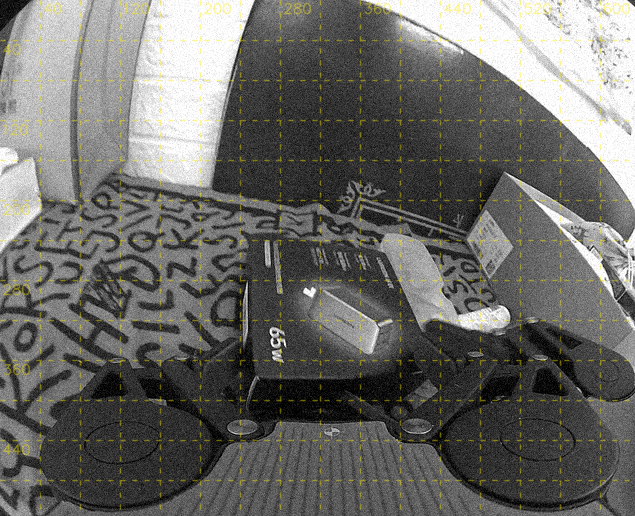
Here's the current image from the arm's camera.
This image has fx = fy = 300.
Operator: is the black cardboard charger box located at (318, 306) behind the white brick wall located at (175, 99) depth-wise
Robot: no
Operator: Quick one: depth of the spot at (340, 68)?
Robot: ~25.5 cm
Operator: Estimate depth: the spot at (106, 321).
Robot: ~14.5 cm
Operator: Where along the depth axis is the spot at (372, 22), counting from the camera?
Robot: ~22.3 cm
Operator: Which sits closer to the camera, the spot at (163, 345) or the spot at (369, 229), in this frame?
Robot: the spot at (163, 345)
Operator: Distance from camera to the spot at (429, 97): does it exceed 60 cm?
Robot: no
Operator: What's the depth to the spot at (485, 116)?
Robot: ~28.9 cm
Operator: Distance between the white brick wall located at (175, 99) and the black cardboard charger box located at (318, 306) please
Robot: ~29.2 cm
